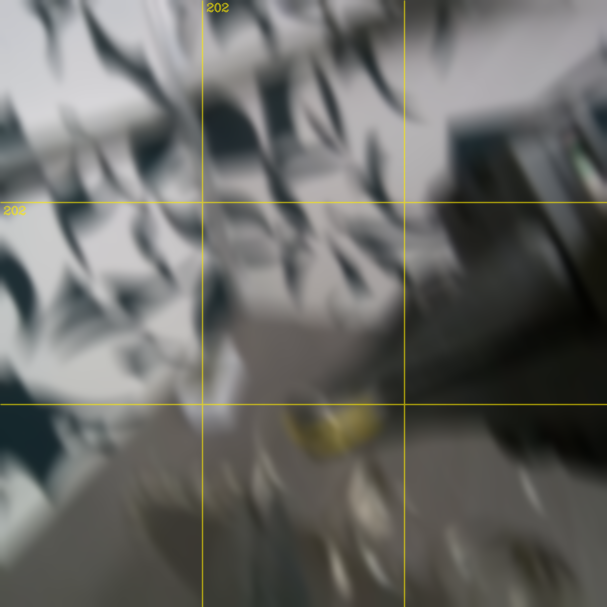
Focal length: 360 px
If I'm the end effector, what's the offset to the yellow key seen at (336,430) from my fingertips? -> 0.023m to the right, then 0.016m up, then 0.014m forward
